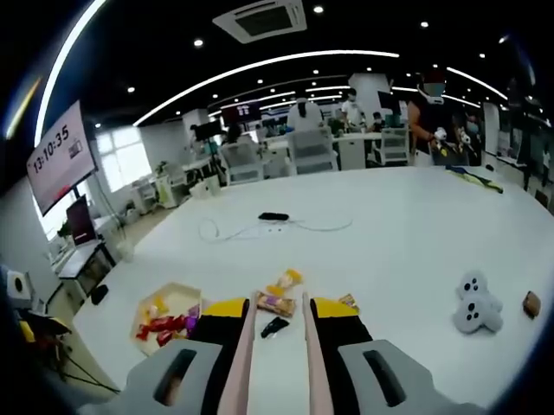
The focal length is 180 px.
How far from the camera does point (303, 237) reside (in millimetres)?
516

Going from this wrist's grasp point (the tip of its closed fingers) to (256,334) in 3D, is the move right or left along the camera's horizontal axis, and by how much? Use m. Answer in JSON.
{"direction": "left", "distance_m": 0.053}

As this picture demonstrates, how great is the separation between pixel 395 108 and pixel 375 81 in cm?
182.3

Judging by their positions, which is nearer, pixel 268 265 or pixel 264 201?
pixel 268 265

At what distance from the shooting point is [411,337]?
7.39 inches

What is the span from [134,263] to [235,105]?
2685 millimetres

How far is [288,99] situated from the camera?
5.06 metres

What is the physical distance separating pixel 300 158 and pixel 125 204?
14.956 ft

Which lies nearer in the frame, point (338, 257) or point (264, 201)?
point (338, 257)

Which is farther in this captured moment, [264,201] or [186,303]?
[264,201]

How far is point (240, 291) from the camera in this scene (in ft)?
1.23

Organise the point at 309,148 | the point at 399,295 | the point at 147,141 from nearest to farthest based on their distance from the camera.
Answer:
the point at 399,295 < the point at 309,148 < the point at 147,141

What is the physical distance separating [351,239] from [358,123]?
12.243 feet

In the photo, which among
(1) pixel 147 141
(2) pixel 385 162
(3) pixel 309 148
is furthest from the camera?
(1) pixel 147 141

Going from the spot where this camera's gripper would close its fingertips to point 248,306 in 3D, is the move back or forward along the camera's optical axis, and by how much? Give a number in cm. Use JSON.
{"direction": "back", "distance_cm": 3.8}

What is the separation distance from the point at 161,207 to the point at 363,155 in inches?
178.47

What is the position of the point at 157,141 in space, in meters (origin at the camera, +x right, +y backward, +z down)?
(-3.844, -4.445, -2.291)

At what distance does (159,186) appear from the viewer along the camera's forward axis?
339.1cm

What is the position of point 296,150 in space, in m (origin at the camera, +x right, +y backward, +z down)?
(0.167, -1.801, -0.655)

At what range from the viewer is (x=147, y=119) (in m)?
3.92

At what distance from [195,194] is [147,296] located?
0.81 m

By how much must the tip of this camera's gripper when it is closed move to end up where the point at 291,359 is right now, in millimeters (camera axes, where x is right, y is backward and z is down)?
(6, -93, 172)

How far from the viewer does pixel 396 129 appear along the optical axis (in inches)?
82.40

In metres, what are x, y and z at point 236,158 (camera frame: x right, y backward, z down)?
(-0.511, -2.048, -0.659)

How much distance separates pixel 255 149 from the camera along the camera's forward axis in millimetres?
1958

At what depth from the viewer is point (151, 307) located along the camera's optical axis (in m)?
0.31

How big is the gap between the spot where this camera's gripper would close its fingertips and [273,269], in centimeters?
30.5
